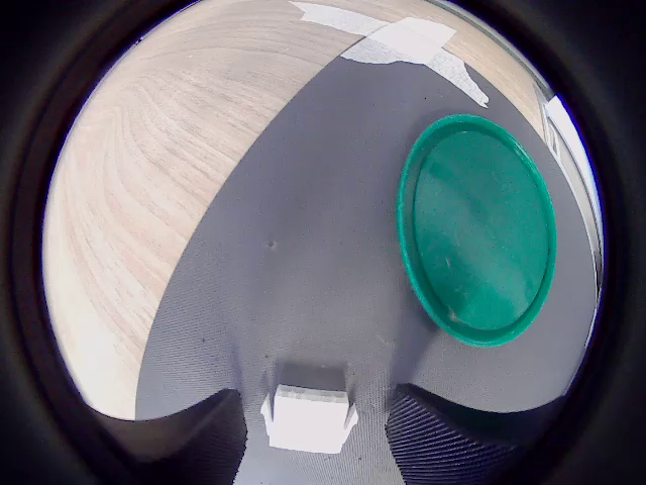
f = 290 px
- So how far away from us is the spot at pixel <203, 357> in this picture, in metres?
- 0.082 metres.
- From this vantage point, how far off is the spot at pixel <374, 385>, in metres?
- The spot at pixel <374, 385> sits about 0.082 metres away.
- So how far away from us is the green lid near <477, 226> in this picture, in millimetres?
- It's about 83 millimetres away.
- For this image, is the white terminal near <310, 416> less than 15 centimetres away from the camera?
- yes
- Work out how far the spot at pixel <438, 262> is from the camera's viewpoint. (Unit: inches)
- Close to 3.2 inches.
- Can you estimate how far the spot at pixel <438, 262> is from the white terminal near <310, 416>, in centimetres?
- Around 6.2 centimetres, point to point.
